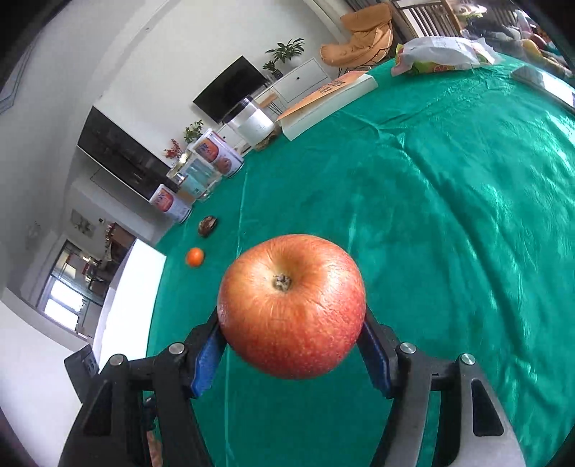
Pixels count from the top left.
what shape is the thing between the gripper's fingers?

it's round, a bit like a slightly squashed ball.

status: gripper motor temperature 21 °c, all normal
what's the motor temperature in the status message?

the motor temperature is 21 °c.

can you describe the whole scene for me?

a black gripper is holding a round, reddish fruit that looks like an apple above a table covered with a shiny green cloth. some containers, a small orange thing and a box-like item sit further back on the table. behind it there's a room with white walls, potted plants and a tan chair.

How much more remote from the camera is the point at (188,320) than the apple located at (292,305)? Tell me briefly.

About 217 mm.

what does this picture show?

it shows a two-fingered black gripper holding up a piece of fruit over a green-covered table in a room.

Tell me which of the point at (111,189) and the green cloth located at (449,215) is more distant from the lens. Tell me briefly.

The point at (111,189).

